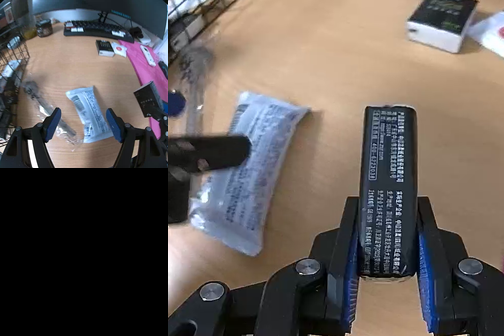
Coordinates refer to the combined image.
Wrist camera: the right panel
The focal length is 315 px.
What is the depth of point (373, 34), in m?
0.273
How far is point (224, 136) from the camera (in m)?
0.140
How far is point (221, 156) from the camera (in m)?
0.134
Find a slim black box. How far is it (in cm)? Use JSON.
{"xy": [388, 186], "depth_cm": 10.1}
